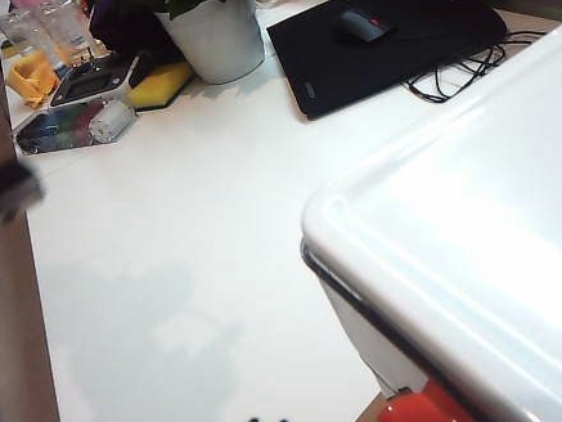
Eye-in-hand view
**Question:** Which is further into the scene, the spot at 350,189 or the spot at 219,122?
**Answer:** The spot at 219,122

**Question:** Find the depth of the spot at 43,368.
**Answer:** 572 mm

**Question:** Which is further into the scene, the spot at 423,241 or the spot at 358,389?
**Answer:** The spot at 358,389

